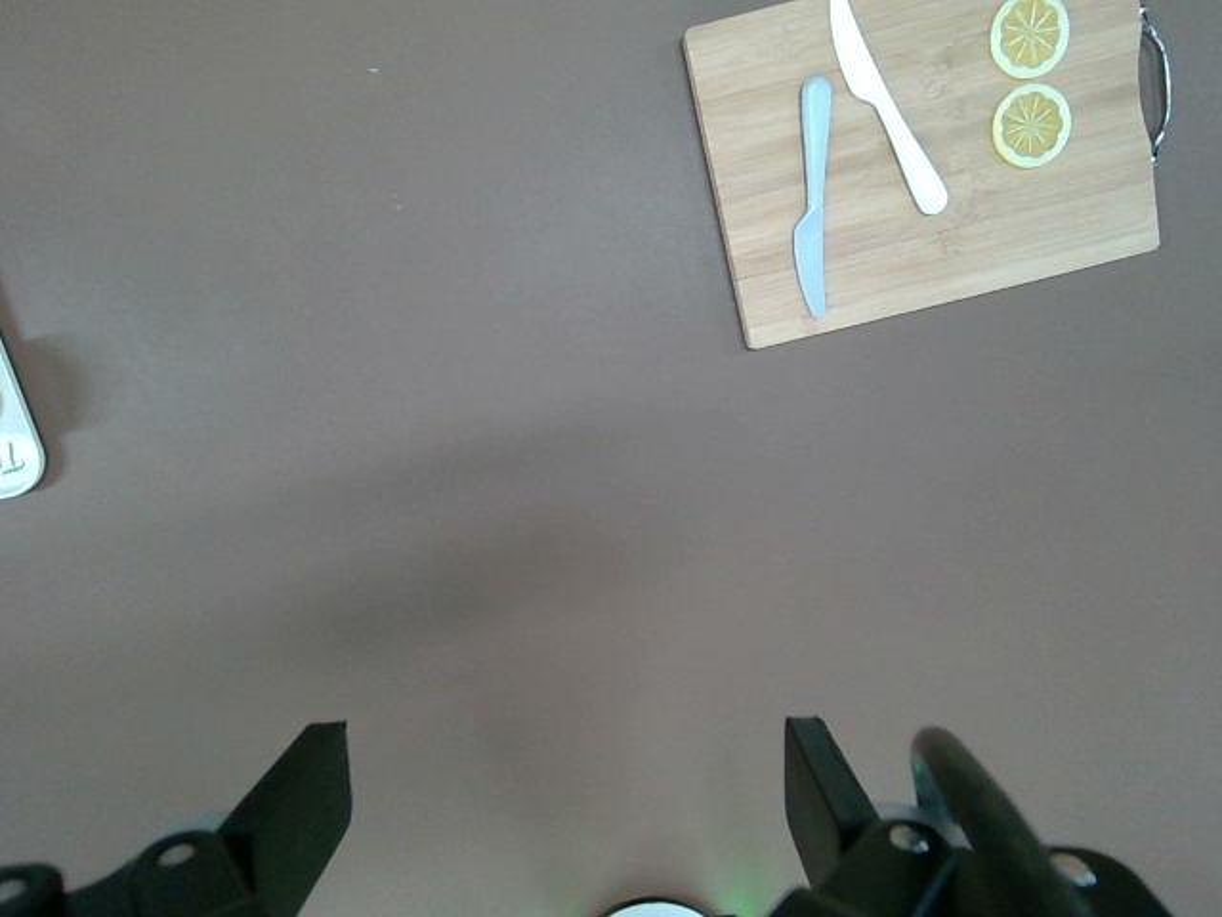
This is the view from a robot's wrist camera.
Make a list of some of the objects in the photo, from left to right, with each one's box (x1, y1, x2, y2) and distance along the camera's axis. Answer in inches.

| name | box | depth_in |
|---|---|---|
| white plastic object | [0, 336, 46, 499] | 23.3 |
| wooden cutting board | [684, 0, 1159, 350] | 22.6 |
| light blue knife | [794, 76, 832, 319] | 21.6 |
| white knife | [831, 0, 949, 216] | 22.2 |
| yellow lemon slice | [991, 84, 1071, 168] | 22.1 |

